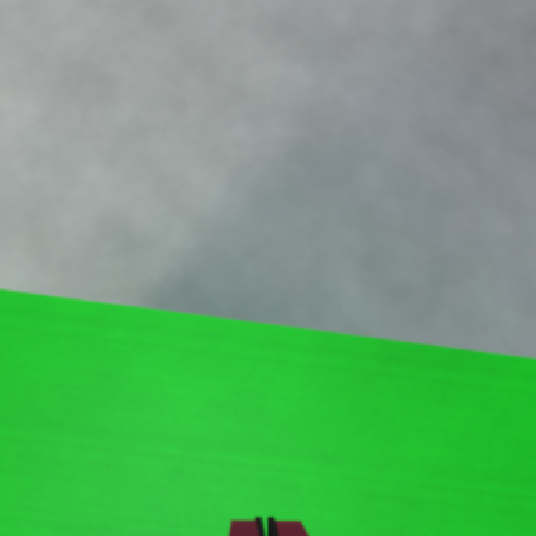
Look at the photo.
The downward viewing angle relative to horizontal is 67 deg.
